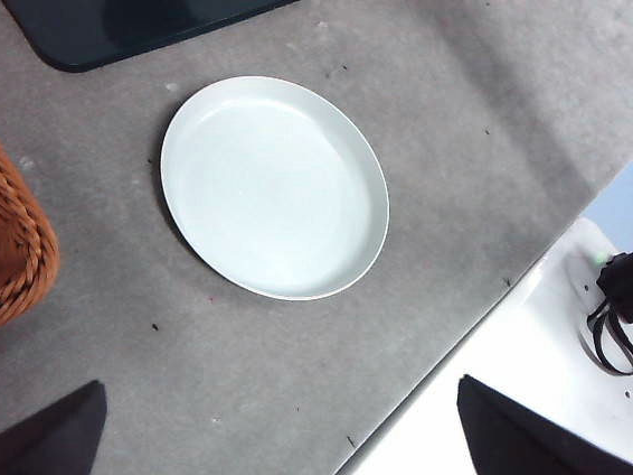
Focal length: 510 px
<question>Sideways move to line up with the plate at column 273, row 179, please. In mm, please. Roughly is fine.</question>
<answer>9 left</answer>
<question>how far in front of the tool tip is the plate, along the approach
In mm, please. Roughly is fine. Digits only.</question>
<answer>298</answer>
